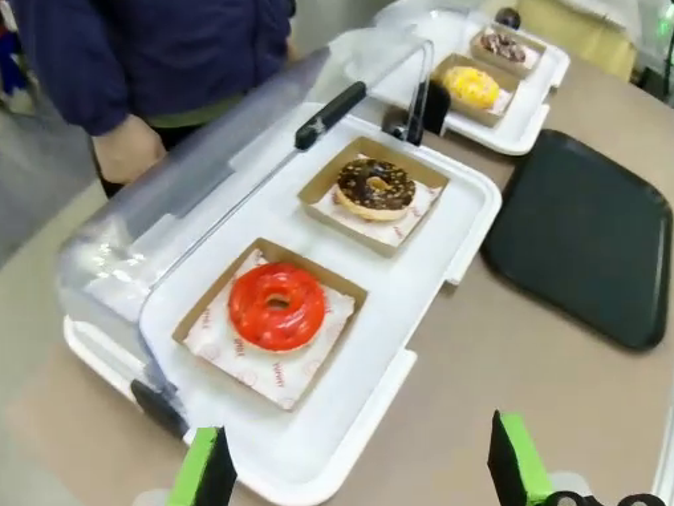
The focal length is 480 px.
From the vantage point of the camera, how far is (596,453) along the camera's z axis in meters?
0.40

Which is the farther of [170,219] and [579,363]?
[579,363]

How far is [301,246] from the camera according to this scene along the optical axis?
0.52 m

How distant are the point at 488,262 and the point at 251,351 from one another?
0.945 feet

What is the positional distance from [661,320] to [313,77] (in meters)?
0.50

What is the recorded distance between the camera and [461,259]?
0.51 meters

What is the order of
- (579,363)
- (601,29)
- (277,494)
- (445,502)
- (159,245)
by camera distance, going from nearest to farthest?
(159,245), (277,494), (445,502), (579,363), (601,29)

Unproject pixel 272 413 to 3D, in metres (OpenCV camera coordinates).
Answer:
(-0.057, 0.141, 0.406)

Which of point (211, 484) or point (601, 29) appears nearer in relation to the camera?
point (211, 484)

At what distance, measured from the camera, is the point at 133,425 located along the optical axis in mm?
387

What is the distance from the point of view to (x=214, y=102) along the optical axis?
67.6 cm

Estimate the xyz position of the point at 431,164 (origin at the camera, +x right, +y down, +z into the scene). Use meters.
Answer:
(0.122, -0.115, 0.607)

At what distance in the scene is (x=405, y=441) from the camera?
40.4 cm

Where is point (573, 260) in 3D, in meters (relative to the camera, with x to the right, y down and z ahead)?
(0.300, 0.006, 0.560)

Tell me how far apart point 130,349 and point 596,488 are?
0.44 meters

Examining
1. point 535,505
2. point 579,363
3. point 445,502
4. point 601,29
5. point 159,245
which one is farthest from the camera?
point 601,29

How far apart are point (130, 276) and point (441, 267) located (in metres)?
0.34

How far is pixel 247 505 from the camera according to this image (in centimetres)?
35.7

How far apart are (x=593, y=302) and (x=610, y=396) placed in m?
0.12

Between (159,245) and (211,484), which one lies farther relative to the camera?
(159,245)

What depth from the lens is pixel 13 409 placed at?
1.237 ft

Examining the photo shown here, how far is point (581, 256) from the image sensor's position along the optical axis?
0.56m

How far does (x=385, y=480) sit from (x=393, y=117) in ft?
1.43
